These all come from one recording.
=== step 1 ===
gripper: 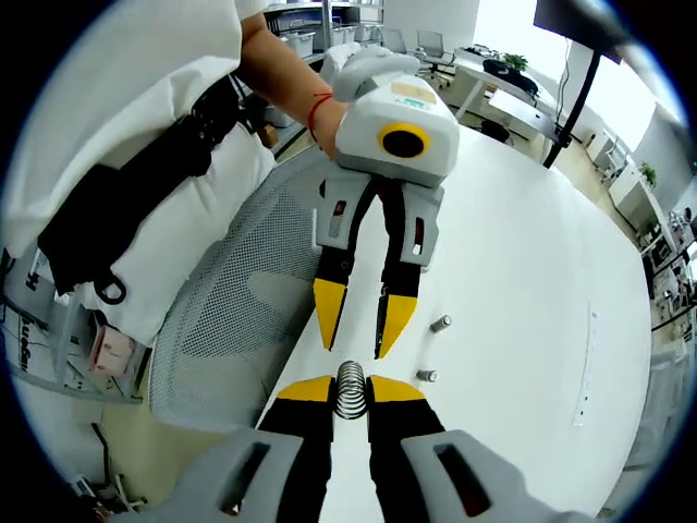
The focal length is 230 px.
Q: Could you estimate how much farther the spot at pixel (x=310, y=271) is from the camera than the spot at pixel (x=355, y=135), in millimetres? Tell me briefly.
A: 246 millimeters more distance.
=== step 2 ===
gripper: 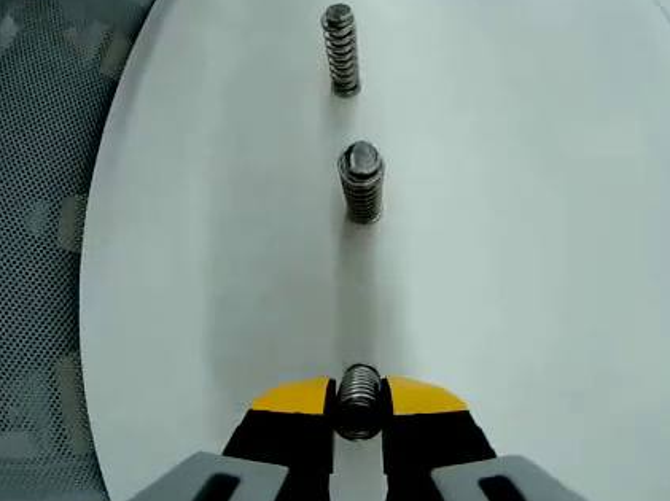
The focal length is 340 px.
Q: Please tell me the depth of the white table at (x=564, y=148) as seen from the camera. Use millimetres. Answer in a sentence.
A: That's 155 millimeters.
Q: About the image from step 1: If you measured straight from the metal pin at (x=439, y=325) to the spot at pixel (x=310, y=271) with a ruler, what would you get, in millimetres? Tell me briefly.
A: roughly 211 millimeters
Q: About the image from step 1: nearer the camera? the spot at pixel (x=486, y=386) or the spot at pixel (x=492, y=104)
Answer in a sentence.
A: The closer one is the spot at pixel (x=486, y=386).
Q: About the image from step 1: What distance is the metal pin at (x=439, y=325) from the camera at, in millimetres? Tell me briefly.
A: Roughly 290 millimeters from the viewpoint.
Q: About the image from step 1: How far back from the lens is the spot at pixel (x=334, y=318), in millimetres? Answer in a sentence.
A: The camera is 148 millimeters from the spot at pixel (x=334, y=318).
